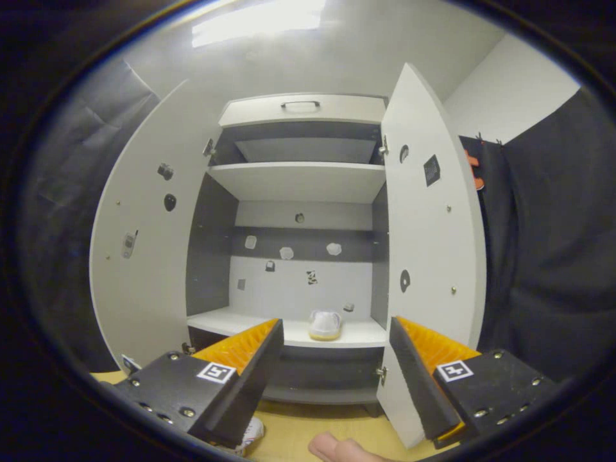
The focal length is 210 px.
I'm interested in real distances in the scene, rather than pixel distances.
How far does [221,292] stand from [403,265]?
1.849 ft

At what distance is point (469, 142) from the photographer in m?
0.784

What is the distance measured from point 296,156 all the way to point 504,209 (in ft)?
3.293

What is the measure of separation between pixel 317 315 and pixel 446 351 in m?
0.345

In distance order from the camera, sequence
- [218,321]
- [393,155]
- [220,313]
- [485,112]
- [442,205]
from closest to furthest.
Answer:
[442,205]
[393,155]
[218,321]
[220,313]
[485,112]

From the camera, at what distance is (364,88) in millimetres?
1545

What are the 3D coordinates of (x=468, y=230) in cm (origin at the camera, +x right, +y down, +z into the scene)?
(14.3, -0.1, 14.4)

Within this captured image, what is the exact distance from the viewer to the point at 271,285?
2.179 feet

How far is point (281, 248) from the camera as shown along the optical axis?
69.4cm

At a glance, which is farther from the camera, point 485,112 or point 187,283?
point 485,112

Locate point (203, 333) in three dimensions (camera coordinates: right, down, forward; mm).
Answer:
(-292, 304, 438)

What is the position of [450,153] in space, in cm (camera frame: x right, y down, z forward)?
(14.9, -9.8, 16.9)

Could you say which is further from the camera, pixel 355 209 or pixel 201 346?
pixel 355 209

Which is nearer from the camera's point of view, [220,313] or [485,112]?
[220,313]

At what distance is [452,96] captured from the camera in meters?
1.318

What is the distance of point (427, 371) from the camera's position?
0.062 meters

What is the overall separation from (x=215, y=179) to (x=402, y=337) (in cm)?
62.8

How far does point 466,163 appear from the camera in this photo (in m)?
0.155

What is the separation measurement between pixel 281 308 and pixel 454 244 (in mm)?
598

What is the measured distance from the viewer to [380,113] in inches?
19.00

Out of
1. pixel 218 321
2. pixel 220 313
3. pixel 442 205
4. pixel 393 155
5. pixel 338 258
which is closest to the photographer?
pixel 442 205

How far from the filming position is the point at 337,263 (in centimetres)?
66.1

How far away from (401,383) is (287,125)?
2.412 feet
